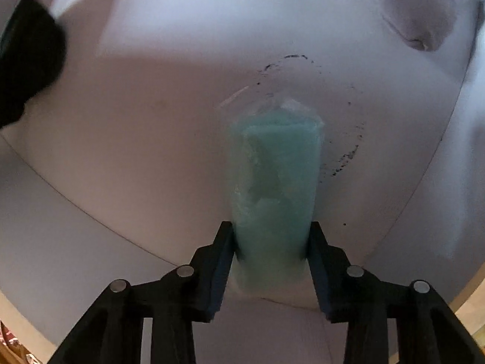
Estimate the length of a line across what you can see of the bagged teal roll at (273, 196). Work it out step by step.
Physical span ≈ 3.5 cm
Endpoints: (231, 197), (315, 196)
Span in pixels = √((315 − 231)² + (197 − 196)²) = 84 px
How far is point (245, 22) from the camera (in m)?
0.10
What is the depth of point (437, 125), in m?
0.11
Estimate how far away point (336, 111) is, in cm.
10.7
